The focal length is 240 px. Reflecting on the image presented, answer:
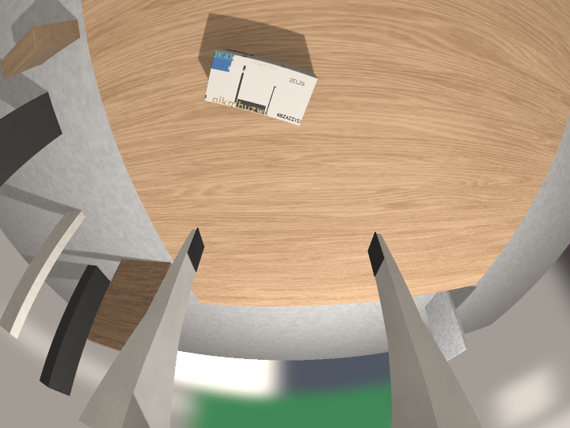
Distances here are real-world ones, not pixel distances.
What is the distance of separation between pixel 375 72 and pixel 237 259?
0.482 m

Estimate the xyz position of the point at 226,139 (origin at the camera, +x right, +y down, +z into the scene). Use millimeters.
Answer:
(-94, -118, 360)

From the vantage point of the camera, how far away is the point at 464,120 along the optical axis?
312 millimetres

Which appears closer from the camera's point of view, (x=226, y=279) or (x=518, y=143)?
(x=518, y=143)

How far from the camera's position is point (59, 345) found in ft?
4.158

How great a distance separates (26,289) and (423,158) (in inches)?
84.80

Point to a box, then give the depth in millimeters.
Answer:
[260, 85], 259 millimeters

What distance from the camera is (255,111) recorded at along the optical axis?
0.282 metres

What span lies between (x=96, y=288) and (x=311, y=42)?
2904 millimetres

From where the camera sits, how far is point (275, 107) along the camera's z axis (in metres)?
0.279

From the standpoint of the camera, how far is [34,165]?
1.168 m

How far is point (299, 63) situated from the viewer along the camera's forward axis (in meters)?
0.282

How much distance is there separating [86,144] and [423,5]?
173.5cm

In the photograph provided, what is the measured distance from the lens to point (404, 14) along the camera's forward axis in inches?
8.59

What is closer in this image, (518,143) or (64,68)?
(518,143)

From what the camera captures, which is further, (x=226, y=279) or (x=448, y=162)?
(x=226, y=279)

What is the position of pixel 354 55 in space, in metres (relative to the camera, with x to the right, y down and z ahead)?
(0.095, -0.218, 0.268)

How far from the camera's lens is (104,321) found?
1393 millimetres
